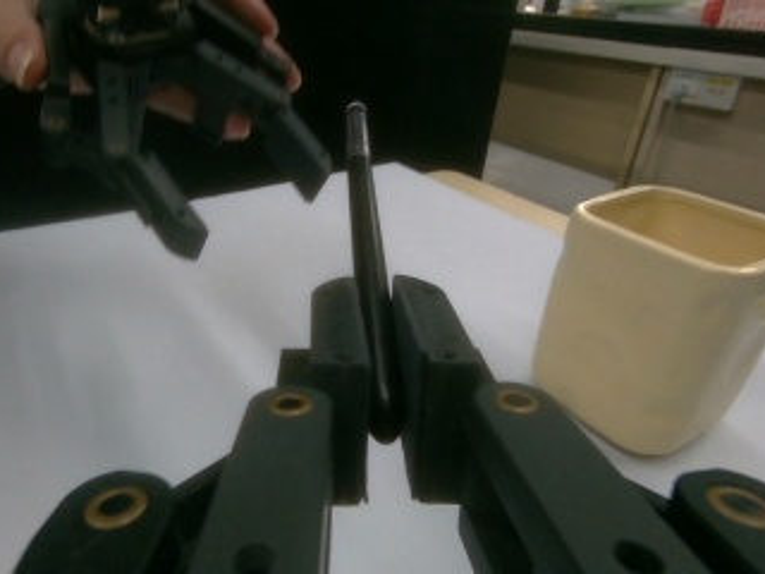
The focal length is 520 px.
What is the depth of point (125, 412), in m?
0.278
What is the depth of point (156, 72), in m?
0.231
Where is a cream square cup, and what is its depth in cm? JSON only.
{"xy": [680, 273], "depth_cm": 20.8}
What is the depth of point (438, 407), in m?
0.077
